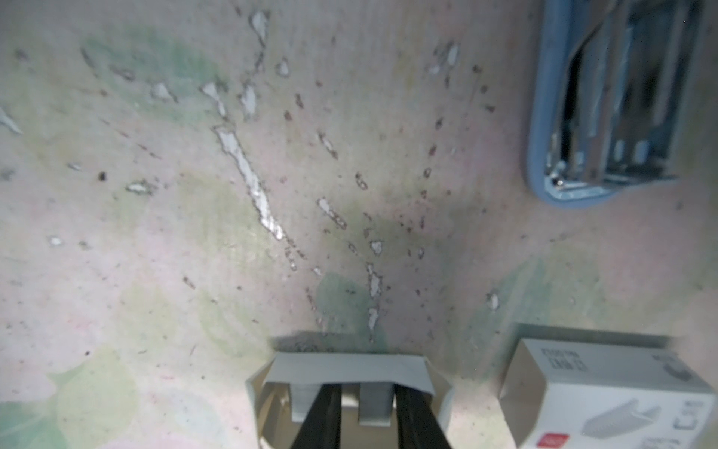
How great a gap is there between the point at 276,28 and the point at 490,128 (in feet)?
0.194

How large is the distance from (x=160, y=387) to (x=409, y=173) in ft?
0.397

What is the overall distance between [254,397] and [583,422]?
104 mm

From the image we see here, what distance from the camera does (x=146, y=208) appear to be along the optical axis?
7.6cm

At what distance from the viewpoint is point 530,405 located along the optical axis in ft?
0.271

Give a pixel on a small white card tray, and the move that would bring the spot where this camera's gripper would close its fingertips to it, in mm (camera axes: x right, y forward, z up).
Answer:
[350, 367], offset (-4, -9, 9)

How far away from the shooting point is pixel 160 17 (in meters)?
0.061

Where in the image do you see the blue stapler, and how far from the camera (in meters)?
(610, 109), 0.055 meters

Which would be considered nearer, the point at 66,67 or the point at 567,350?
the point at 66,67

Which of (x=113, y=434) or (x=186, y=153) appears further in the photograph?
(x=113, y=434)

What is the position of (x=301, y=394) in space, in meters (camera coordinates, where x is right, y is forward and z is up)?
(-0.022, 0.086, -0.051)

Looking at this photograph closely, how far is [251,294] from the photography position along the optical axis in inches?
3.35

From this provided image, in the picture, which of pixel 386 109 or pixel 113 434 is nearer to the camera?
pixel 386 109

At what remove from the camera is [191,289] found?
0.278ft

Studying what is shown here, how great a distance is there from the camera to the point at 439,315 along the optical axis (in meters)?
0.087

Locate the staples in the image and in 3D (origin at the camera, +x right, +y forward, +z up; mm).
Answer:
[374, 402], at (3, 85, -53)

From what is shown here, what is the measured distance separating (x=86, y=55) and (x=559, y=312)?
0.503 ft

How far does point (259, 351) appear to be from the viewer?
0.093 metres

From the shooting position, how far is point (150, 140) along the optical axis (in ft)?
0.229

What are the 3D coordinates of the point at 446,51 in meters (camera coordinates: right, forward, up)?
(0.020, 0.063, 0.042)
